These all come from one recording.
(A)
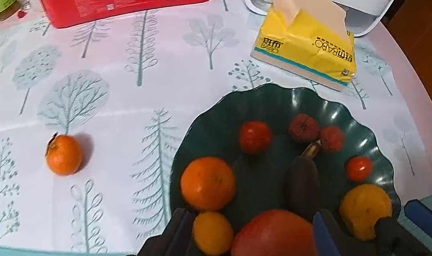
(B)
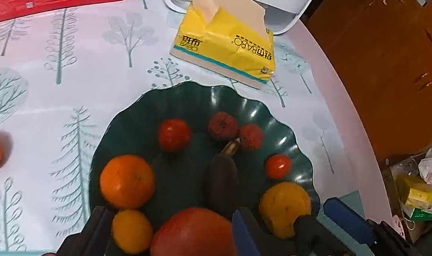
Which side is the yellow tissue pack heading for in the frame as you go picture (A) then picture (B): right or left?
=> left
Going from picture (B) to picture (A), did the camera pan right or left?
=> left
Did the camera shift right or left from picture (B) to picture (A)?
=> left
